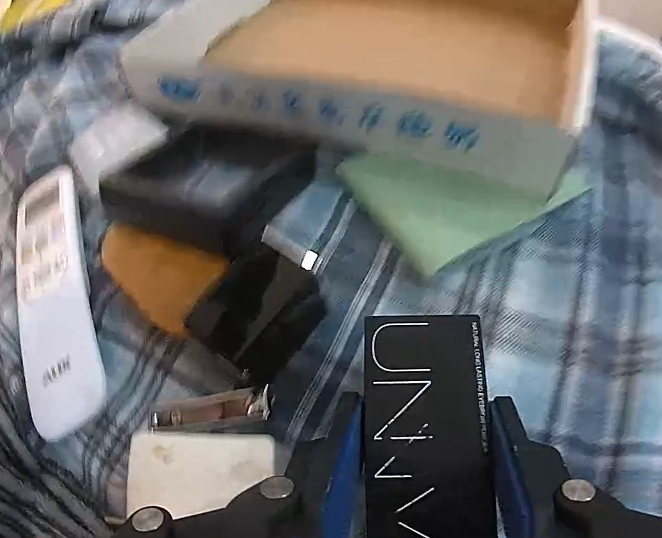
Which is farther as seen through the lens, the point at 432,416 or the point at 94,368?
the point at 94,368

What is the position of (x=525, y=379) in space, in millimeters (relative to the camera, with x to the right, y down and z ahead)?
(66, 38, 136)

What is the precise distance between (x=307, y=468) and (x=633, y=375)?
12.2 centimetres

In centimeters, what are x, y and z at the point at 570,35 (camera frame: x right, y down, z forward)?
(15.5, -16.6, 23.7)

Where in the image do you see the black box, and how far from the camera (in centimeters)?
(427, 432), 10.3 centimeters

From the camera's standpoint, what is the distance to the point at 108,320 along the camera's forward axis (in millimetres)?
168

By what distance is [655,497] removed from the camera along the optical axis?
0.103 meters

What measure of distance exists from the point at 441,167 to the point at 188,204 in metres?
0.103

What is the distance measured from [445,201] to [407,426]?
0.097 metres

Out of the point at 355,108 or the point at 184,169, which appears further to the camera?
the point at 184,169

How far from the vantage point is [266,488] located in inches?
3.09

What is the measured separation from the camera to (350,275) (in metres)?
0.166

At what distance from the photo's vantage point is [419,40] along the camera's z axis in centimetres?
24.5

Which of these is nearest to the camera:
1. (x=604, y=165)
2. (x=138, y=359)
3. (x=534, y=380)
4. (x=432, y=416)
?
(x=432, y=416)

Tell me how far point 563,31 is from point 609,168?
134mm

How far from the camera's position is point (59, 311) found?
0.512 ft

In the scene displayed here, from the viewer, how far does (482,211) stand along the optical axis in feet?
0.537

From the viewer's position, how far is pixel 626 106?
0.634 ft
